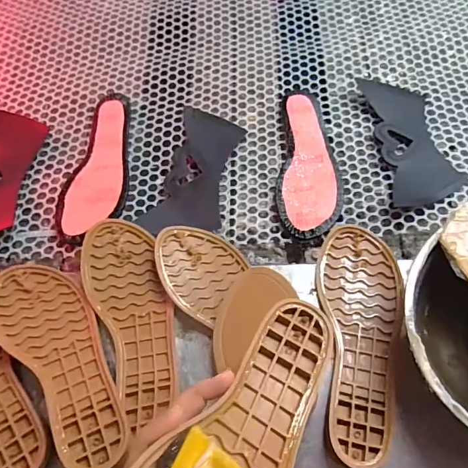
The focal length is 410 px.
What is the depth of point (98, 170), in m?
0.515
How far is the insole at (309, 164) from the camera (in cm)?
51.2
